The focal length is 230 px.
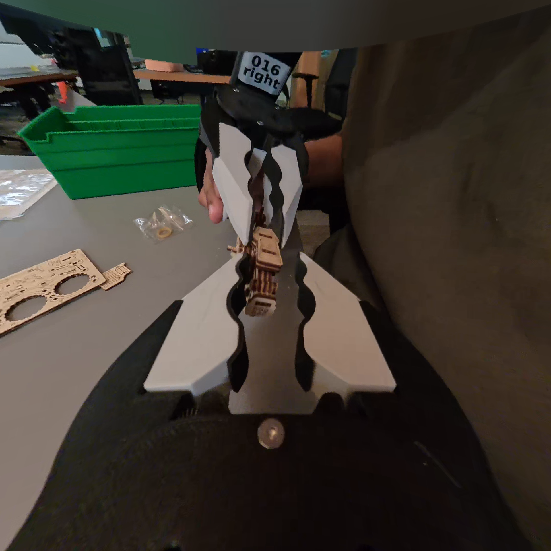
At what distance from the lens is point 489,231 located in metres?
0.122

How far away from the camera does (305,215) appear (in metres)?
1.794

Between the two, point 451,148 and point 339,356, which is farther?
point 451,148

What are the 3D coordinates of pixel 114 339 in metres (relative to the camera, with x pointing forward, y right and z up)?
(0.215, -0.150, -0.060)

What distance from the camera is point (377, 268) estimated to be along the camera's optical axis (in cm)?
19.6

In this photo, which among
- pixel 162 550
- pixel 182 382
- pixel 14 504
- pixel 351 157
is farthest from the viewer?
pixel 351 157

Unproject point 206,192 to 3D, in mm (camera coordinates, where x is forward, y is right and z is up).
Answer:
(206, -61, 73)

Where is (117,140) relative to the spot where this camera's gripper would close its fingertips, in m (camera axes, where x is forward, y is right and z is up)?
(0.208, -0.246, 0.196)

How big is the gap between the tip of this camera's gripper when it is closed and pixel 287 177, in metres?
0.069

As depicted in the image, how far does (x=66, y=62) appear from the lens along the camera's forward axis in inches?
94.23

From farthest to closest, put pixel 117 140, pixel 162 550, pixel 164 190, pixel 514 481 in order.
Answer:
pixel 164 190
pixel 117 140
pixel 514 481
pixel 162 550

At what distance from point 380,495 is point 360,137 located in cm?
26.0

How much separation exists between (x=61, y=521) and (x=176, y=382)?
0.029 metres

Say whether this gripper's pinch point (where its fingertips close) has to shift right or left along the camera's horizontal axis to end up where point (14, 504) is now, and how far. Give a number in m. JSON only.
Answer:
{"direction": "left", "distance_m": 0.155}

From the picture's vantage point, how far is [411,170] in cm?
16.9

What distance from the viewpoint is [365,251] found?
217 millimetres

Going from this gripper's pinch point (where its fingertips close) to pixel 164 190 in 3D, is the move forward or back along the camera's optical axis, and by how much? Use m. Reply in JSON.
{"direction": "forward", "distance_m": 0.287}

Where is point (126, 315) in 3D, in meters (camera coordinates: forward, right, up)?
(0.235, -0.151, -0.041)

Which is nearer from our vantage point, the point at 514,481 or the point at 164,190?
the point at 514,481

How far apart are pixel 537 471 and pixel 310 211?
1814 millimetres

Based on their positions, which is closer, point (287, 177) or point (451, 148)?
point (451, 148)

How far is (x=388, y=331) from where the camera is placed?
0.080 m

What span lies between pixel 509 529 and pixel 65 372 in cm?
26.7

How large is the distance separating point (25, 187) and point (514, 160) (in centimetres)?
66.0

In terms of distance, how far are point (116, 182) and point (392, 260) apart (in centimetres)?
45.7

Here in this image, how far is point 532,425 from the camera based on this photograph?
96 mm

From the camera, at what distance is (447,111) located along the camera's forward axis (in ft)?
0.465
